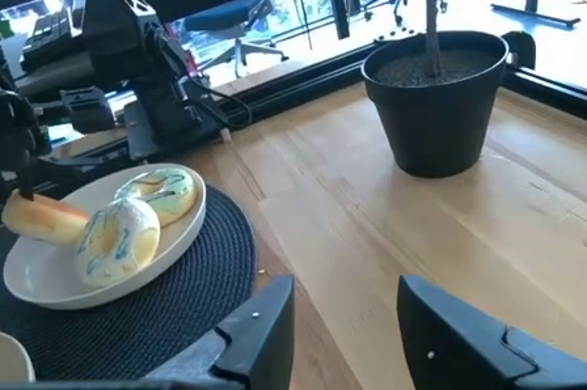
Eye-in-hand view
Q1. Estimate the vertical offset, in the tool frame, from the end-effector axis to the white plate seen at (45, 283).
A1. down 5.3 inches

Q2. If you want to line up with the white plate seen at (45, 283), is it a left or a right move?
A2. left

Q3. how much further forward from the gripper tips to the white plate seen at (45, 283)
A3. 9.7 inches

